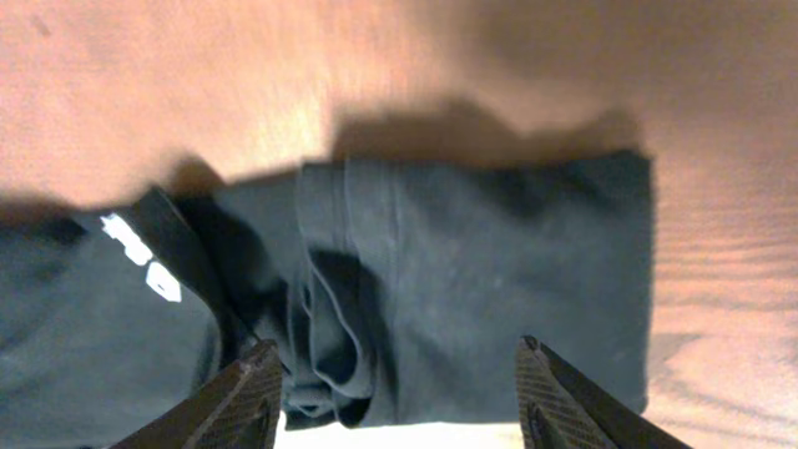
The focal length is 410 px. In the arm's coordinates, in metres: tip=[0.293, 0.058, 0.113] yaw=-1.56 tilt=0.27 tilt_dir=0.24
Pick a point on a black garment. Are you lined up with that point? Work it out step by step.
Black garment: pixel (394, 266)
Where the gripper would land: (409, 260)
Error right in the image: about -0.007 m
Error up in the image: about -0.003 m
Image right, in the arm's axes = (cos(yaw), sin(yaw)) = (cos(-1.56), sin(-1.56)) = (0.011, -1.000)
Image up, in the arm's axes = (-sin(yaw), cos(yaw)) = (1.000, 0.011)
Move = error right * image right + error up * image up = -0.007 * (0.011, -1.000) + (-0.003) * (1.000, 0.011) = (-0.003, 0.007) m
Target = tip + move = (0.293, 0.058) + (-0.003, 0.007) = (0.290, 0.065) m
Distance to move = sqrt((-0.003)^2 + 0.007^2) = 0.008 m
Lined up (within 0.02 m)? 0.008 < 0.02, so yes
